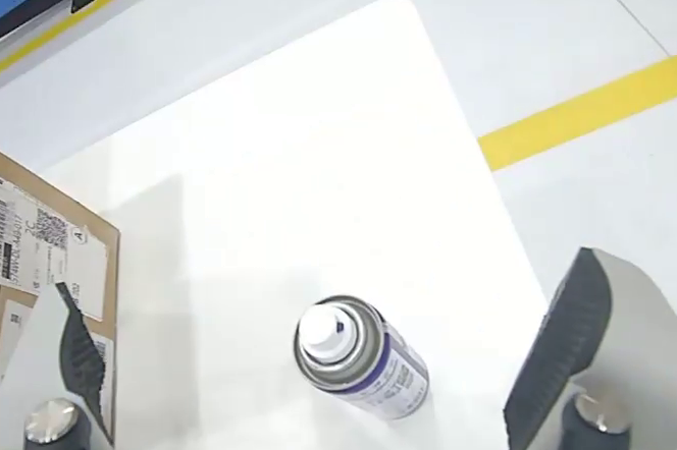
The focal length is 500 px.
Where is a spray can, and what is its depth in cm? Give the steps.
Position in the image: (349, 351)
Endpoints: (328, 392), (393, 328)
Size in the image = sqrt((393 - 328)^2 + (392 - 328)^2) = 91 px
Actual size: about 3.8 cm
Distance = focal length * actual size / size in the image = 500 * 3.8 / 91 = 20.9 cm
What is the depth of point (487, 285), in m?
0.296
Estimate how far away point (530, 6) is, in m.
1.223
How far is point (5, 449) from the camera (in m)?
0.081
